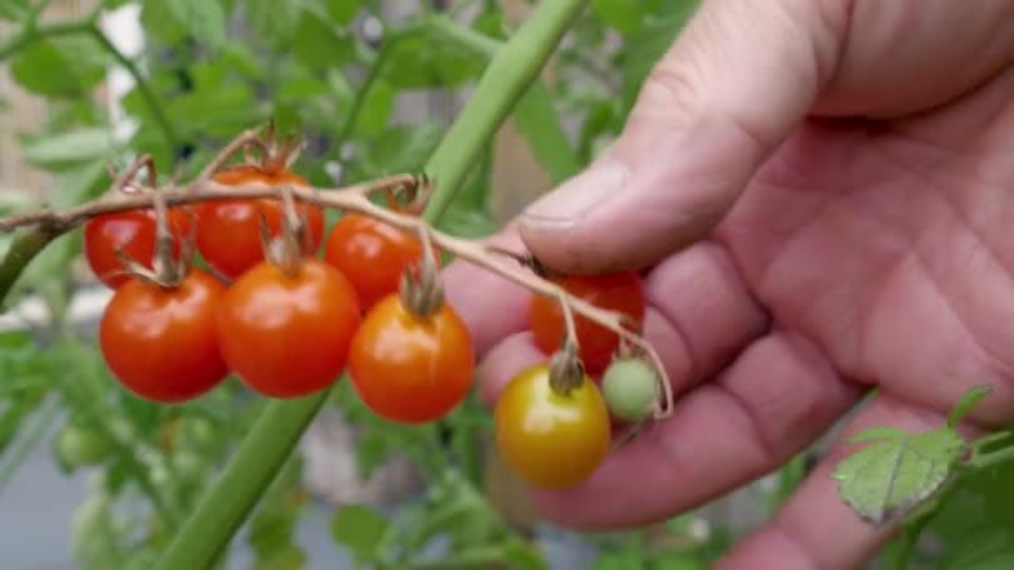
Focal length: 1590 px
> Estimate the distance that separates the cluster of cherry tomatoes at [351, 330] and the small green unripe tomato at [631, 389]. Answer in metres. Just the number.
0.052
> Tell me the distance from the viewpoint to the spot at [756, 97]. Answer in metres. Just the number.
0.355
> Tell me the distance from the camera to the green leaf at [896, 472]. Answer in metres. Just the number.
0.265
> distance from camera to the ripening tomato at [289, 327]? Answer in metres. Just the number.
0.276
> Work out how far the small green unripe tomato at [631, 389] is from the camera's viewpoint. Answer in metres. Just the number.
0.286
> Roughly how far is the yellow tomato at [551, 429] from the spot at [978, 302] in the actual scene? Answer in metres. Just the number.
0.170
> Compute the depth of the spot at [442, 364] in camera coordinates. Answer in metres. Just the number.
0.280
